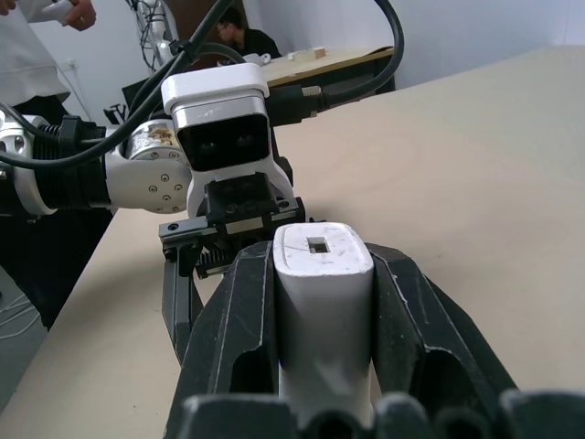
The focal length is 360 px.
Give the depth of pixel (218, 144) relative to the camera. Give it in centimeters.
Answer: 16.6
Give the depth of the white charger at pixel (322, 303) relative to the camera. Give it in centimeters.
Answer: 7.6
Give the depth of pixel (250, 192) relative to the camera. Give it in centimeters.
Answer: 18.4
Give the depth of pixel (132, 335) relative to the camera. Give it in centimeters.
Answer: 22.1
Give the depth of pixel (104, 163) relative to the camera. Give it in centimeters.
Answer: 24.9
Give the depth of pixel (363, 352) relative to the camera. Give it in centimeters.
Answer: 8.2
